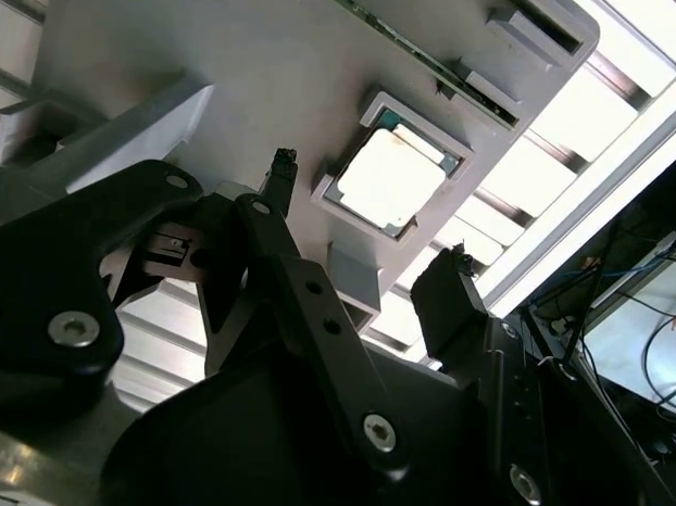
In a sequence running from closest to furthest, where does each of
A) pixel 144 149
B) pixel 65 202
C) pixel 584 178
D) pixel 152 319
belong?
pixel 65 202 < pixel 144 149 < pixel 584 178 < pixel 152 319

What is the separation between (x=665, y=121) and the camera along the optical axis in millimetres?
219

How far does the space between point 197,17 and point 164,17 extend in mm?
15

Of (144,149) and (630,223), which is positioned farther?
(630,223)

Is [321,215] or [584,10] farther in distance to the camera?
[321,215]

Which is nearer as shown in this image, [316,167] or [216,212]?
[216,212]

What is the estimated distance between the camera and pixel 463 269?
0.143m

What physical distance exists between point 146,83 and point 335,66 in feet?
0.300

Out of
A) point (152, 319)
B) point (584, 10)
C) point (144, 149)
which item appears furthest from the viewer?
point (152, 319)

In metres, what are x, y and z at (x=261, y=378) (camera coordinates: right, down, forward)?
(-0.013, 0.021, 0.072)

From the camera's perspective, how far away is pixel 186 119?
0.647 ft

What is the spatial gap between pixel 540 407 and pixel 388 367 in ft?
0.110

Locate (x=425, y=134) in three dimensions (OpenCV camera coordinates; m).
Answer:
(0.042, -0.057, 0.206)

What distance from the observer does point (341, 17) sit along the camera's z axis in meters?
0.190

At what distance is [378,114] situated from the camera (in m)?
0.201

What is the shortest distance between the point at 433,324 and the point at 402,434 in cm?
7.4

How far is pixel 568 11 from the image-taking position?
170mm

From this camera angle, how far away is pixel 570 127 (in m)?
0.222

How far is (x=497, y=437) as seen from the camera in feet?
0.243

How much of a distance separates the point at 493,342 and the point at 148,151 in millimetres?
137

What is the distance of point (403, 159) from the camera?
0.683ft

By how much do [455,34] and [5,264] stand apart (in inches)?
7.57

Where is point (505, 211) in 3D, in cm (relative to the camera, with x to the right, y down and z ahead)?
(9.7, -2.4, 24.9)
